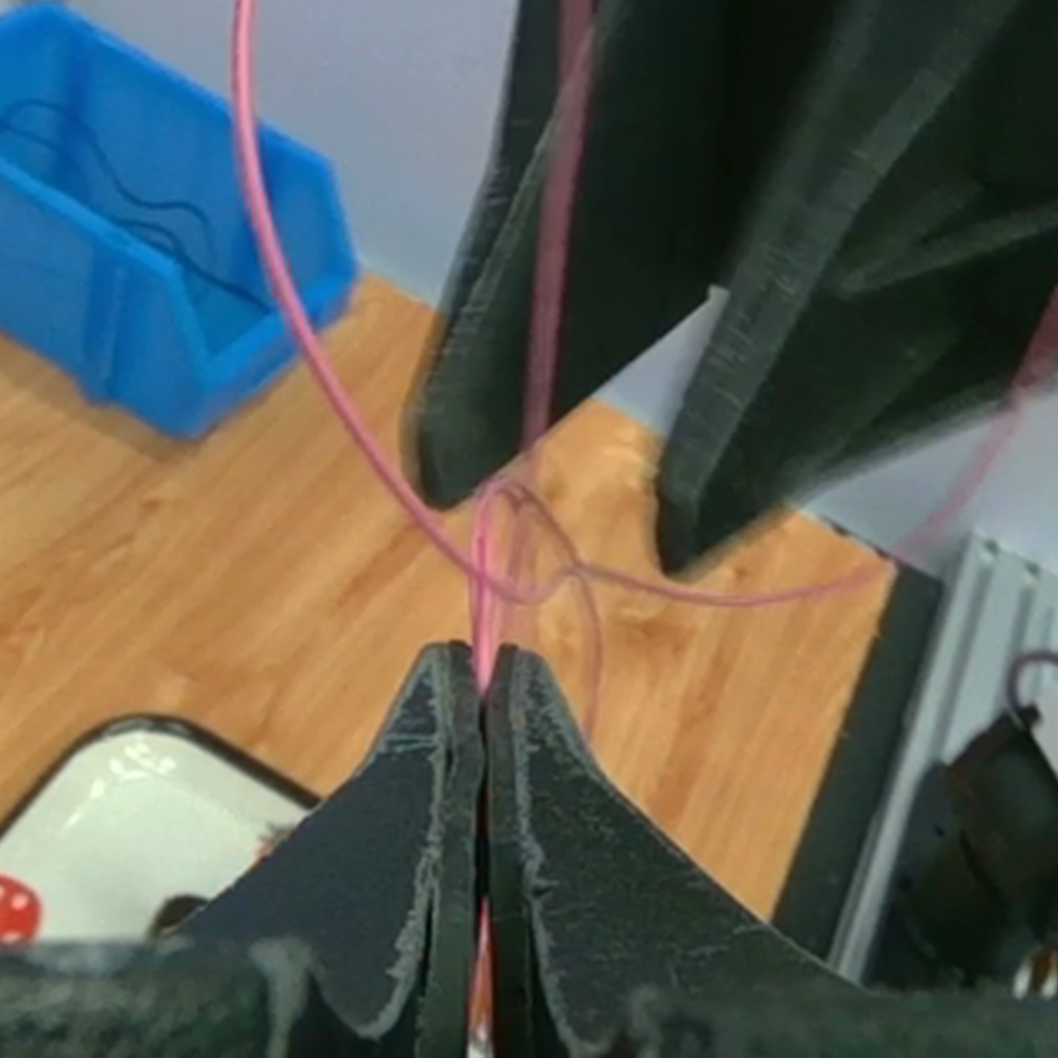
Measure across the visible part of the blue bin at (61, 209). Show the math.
Actual span ≈ 18.0 cm
Edges: (1, 329), (166, 69)
Apparent span = sqrt((166 - 1)^2 + (329 - 69)^2) = 308 px
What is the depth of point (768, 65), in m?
0.208
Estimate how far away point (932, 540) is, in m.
0.934
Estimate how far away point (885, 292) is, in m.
0.172
